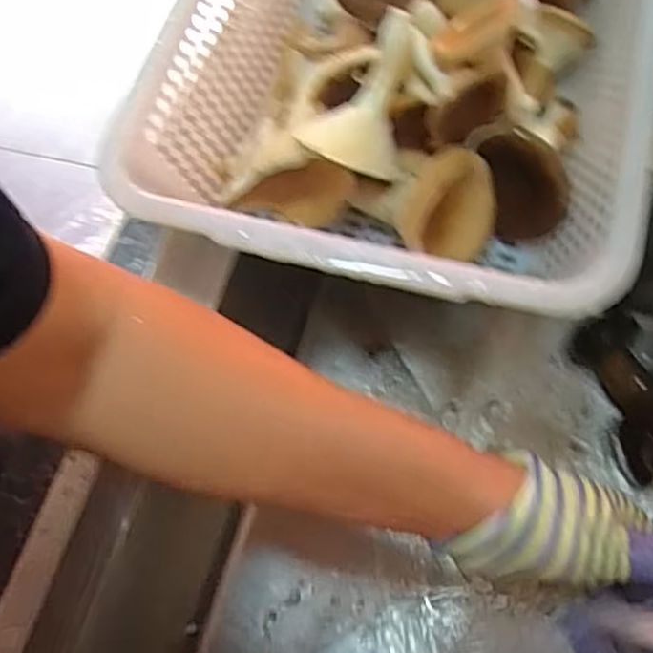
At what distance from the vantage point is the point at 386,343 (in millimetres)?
733

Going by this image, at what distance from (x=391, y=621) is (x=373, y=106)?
46.2 cm

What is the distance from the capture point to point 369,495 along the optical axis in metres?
0.341

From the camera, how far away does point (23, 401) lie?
31.2 cm

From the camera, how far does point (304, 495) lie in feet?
1.137

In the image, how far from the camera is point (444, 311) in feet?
2.296

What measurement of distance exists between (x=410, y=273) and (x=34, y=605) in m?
0.294

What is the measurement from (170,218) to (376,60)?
169 millimetres

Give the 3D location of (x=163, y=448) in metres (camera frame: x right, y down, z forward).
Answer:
(-0.076, 0.056, 0.340)

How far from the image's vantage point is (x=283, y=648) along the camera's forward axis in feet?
2.146

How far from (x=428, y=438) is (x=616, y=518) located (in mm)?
97

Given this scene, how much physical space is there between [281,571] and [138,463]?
369 millimetres

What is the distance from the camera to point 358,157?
1.357 feet

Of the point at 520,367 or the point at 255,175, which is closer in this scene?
the point at 255,175

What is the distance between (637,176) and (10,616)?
0.426 metres

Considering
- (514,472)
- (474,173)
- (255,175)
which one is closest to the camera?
(514,472)

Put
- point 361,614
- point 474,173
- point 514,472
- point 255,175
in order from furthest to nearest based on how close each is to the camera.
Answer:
point 361,614 > point 255,175 > point 474,173 > point 514,472

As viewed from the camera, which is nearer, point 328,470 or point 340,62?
point 328,470

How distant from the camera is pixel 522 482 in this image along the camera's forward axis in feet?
1.106

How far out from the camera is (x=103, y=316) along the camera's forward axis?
0.329 meters

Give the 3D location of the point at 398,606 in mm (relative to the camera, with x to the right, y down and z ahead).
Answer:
(68, 252, 651)

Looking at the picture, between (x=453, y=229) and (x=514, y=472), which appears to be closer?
(x=514, y=472)

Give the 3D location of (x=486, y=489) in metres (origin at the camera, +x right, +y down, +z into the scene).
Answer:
(0.078, 0.078, 0.336)
